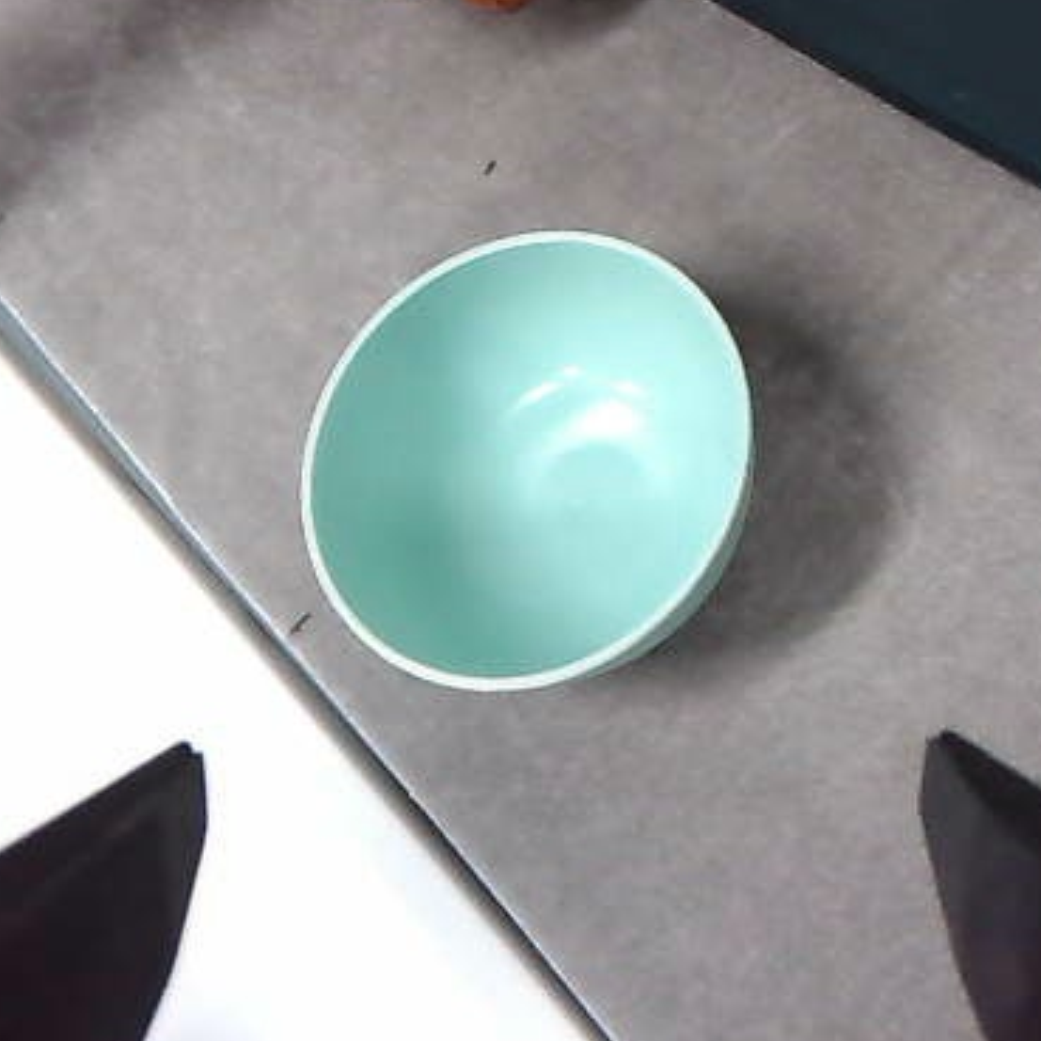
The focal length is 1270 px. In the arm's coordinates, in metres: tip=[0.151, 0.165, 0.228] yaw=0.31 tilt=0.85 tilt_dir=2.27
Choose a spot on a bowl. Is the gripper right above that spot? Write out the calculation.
Bowl: at (528, 455)
Going straight down, the gripper lands at: (903, 920)
Gap right in the image ≈ -0.093 m
Gap up in the image ≈ 0.127 m
Image right, in the arm's axes = (cos(yaw), sin(yaw)) = (cos(0.31), sin(0.31)) = (0.952, 0.305)
Image up, in the arm's axes = (-sin(yaw), cos(yaw)) = (-0.305, 0.952)
Move = gap right × image right + gap up × image up = -0.093 × (0.952, 0.305) + 0.127 × (-0.305, 0.952) = (-0.127, 0.093) m
New position = tip + move = (0.151, 0.165) + (-0.127, 0.093) = (0.024, 0.258) m
Length of the move = √((-0.127)² + 0.093²) = 0.157 m
Lined up (within 0.02 m)? 0.157 ≥ 0.02, so no
